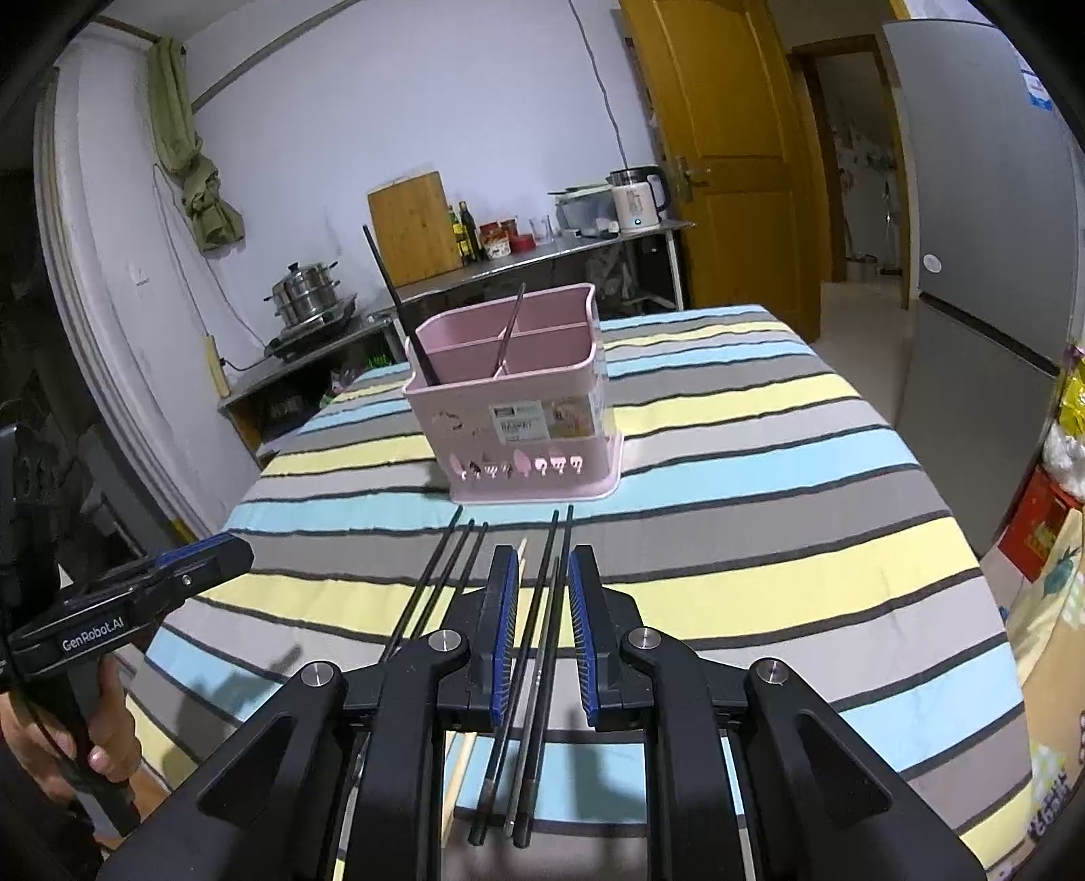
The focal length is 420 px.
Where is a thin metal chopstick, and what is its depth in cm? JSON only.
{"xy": [483, 808], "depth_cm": 15.0}
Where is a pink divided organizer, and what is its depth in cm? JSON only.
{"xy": [525, 429], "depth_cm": 29.2}
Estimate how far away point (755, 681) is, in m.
0.06
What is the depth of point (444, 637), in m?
0.08
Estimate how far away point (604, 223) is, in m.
1.40
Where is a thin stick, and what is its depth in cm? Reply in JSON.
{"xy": [412, 335], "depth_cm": 31.4}
